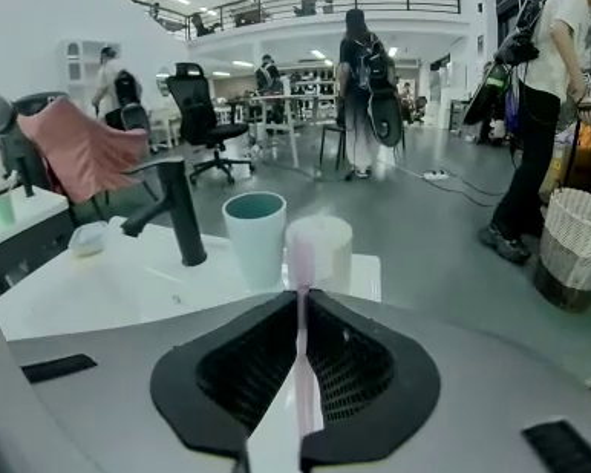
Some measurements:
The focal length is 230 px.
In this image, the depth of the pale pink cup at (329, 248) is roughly 25.6 cm.
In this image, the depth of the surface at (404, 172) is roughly 208.1 cm.
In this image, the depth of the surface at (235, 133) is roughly 190.8 cm.
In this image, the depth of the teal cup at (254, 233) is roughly 27.4 cm.
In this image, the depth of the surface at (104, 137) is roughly 102.2 cm.
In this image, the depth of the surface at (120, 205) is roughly 168.3 cm.
